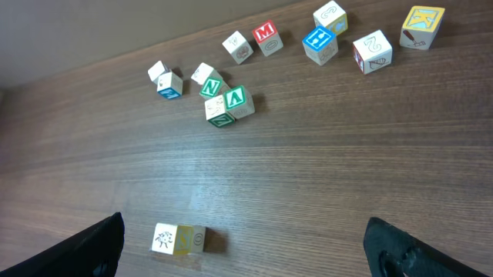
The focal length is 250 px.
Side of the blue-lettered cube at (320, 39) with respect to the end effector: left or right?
Right
